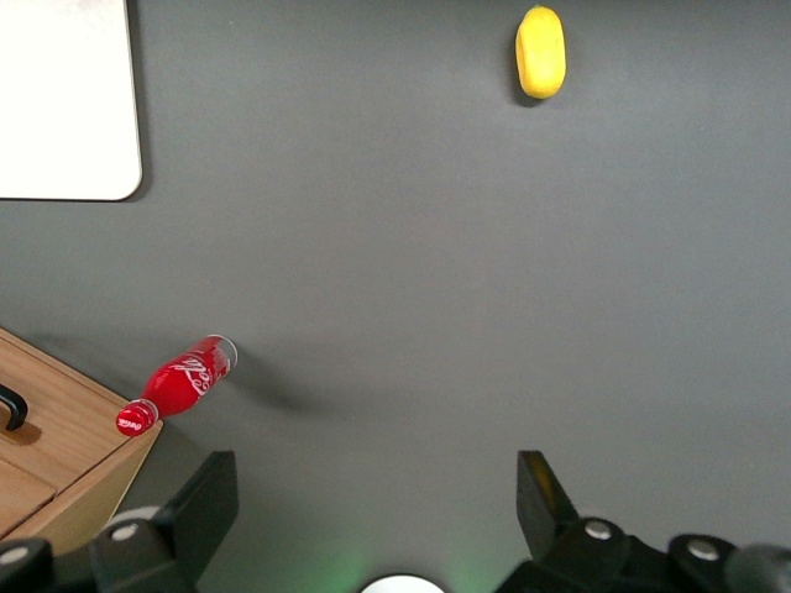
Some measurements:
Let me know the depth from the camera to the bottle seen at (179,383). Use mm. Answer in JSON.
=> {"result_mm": 473}
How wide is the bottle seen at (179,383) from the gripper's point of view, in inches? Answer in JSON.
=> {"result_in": 2.0}
